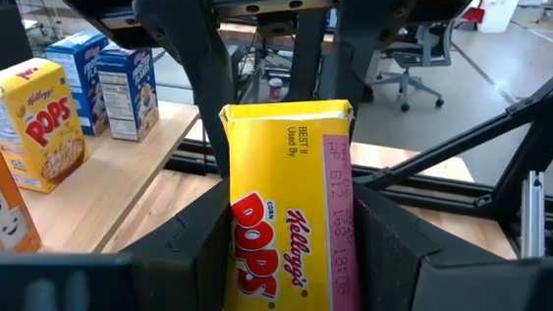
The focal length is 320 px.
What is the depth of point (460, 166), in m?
0.672
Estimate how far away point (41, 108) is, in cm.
31.9
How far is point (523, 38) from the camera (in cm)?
469.4
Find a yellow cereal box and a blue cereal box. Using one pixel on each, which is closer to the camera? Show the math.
Yellow cereal box: pixel (22, 95), depth ≈ 29.6 cm
Blue cereal box: pixel (125, 65), depth ≈ 37.2 cm
Compare the depths: 29.6 < 37.2
Answer: yellow cereal box
